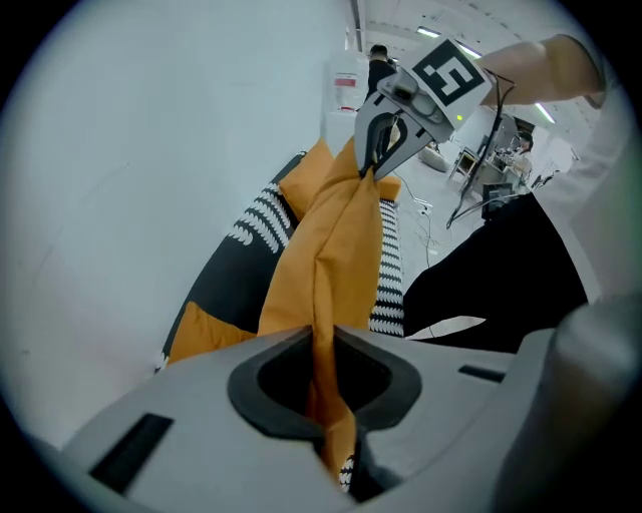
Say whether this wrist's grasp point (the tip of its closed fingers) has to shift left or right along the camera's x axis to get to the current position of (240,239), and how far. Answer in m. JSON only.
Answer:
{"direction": "left", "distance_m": 0.256}

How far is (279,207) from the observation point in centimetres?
58.5

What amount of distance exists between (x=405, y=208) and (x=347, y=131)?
0.962m

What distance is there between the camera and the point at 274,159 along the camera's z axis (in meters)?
0.586

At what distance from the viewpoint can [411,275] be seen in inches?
41.39

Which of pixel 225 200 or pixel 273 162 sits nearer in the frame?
pixel 225 200

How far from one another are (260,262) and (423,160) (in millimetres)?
3498

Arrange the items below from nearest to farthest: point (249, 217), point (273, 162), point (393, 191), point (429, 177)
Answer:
point (249, 217), point (273, 162), point (393, 191), point (429, 177)

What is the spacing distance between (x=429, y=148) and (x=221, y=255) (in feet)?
12.188

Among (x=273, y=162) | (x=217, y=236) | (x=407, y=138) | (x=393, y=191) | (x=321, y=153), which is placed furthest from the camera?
(x=393, y=191)

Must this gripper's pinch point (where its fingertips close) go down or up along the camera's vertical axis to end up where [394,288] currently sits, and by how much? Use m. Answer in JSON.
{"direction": "down", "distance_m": 0.094}

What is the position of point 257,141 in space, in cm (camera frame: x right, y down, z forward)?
(-23.4, -41.4, 45.2)

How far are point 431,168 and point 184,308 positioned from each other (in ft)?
11.905

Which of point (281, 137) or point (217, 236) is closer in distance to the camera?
point (217, 236)

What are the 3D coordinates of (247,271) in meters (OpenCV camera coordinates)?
(-0.227, 0.049, 0.434)

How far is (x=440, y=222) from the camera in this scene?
1416 mm

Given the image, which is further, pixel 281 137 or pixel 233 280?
pixel 281 137

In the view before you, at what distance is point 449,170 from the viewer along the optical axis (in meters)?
2.254

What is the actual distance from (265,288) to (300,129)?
908 mm

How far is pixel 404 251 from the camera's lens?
1157mm

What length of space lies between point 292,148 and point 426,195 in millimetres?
1825

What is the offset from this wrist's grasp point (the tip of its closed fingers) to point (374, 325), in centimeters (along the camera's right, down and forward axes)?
(19.6, 21.7, 42.4)

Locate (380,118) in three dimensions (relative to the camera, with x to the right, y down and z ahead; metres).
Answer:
(0.076, -0.176, 0.148)

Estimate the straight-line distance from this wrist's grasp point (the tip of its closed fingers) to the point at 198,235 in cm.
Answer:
40.2

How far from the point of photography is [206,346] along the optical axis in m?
0.220

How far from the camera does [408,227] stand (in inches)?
51.54

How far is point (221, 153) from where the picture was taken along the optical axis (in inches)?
12.92
